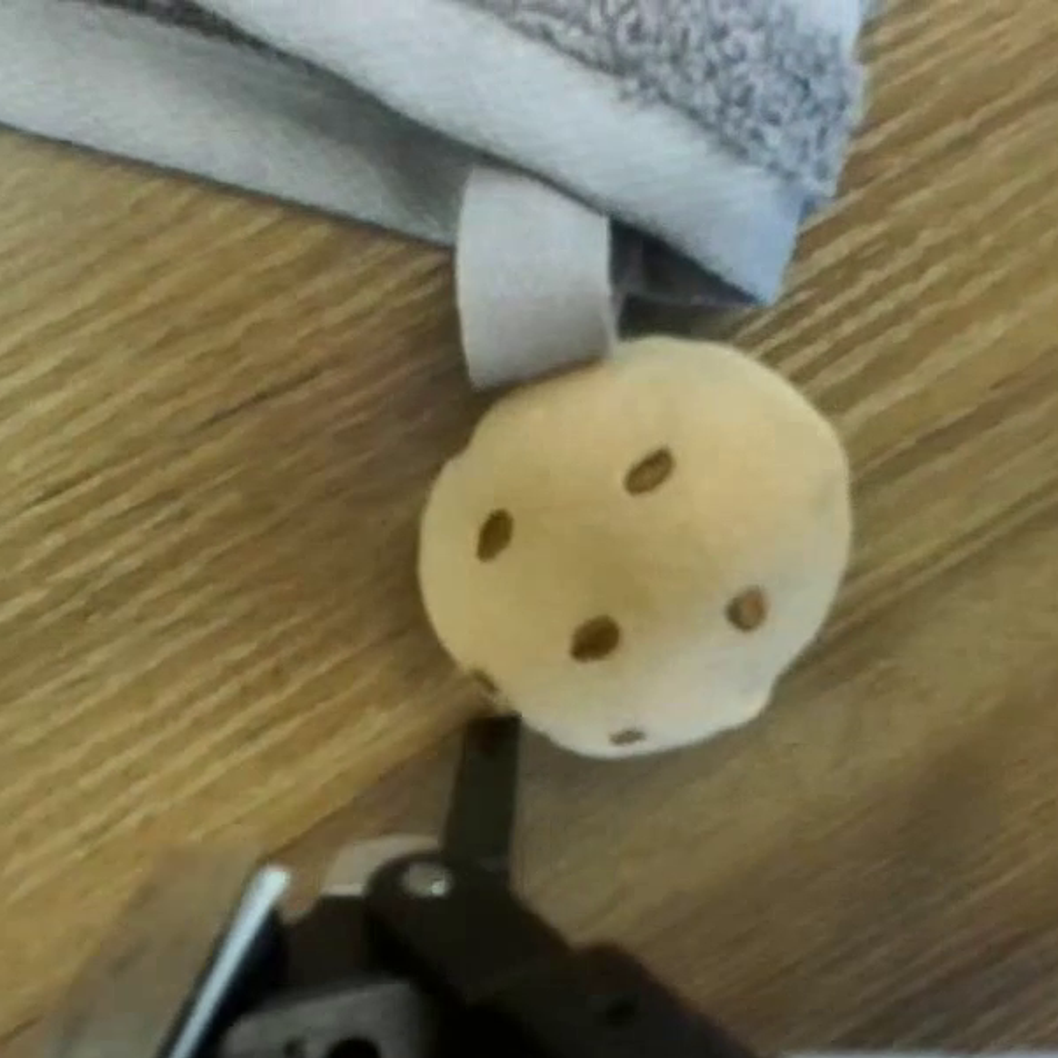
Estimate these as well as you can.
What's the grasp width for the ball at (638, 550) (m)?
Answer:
Something like 0.048 metres.
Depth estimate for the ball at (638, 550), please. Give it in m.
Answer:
It's about 0.144 metres away.
